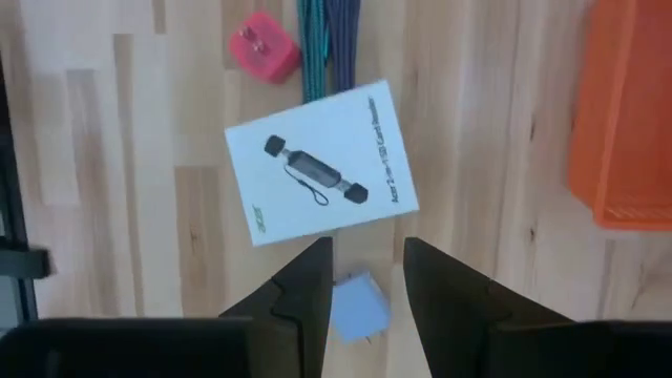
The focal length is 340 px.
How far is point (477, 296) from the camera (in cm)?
6.7
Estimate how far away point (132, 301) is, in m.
0.296
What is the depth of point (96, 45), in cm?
26.2
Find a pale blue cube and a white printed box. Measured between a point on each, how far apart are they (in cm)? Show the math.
Pale blue cube: pixel (357, 305), depth ≈ 24.6 cm
White printed box: pixel (319, 163), depth ≈ 22.0 cm
Gap across the image ≈ 10.3 cm
Depth gap = 24.6 - 22.0 = 2.6 cm
Straight-line distance = √(gap across the image² + depth gap²) = √(10.3² + 2.6²) = 10.6 cm
